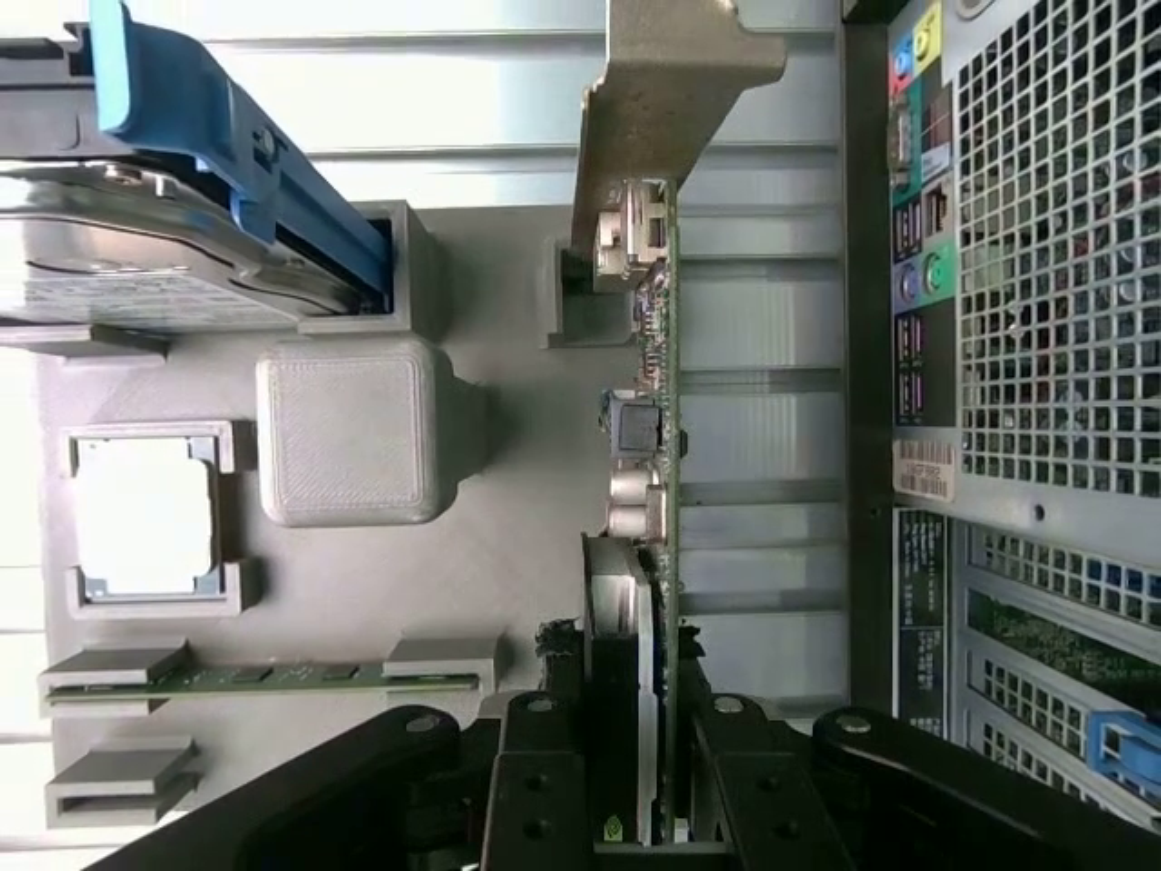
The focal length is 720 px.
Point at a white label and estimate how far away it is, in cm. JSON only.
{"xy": [926, 463], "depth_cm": 21.8}
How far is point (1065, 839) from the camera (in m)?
0.08
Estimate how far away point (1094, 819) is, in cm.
7.9
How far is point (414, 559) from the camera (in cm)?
25.0
